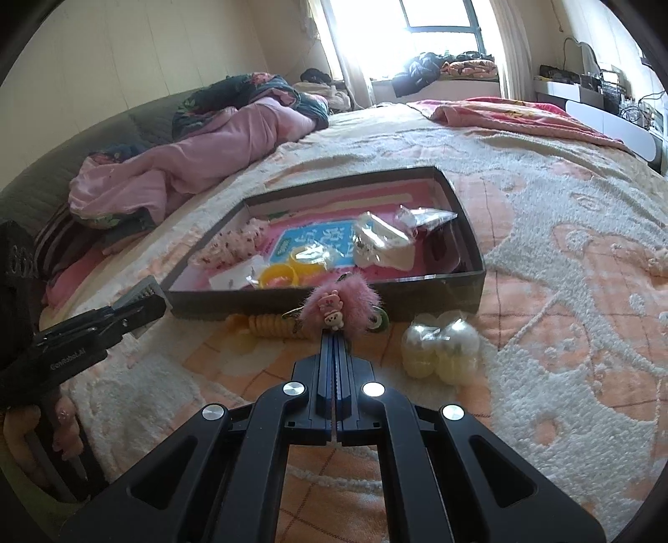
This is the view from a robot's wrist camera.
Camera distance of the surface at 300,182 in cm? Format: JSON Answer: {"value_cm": 49.6}
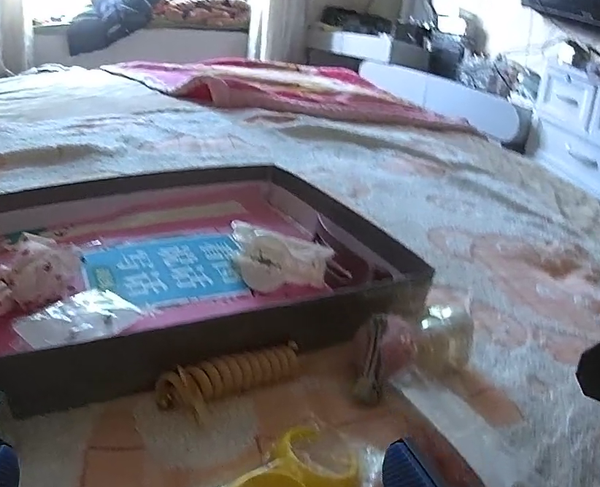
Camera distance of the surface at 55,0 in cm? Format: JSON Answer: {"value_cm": 238.7}
